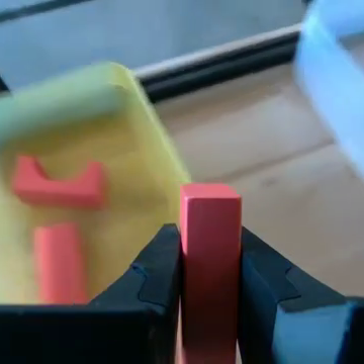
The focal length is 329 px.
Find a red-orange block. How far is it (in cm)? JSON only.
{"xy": [209, 252], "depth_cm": 8.0}
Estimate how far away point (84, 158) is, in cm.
27.8
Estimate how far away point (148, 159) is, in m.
0.279
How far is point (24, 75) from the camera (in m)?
1.343
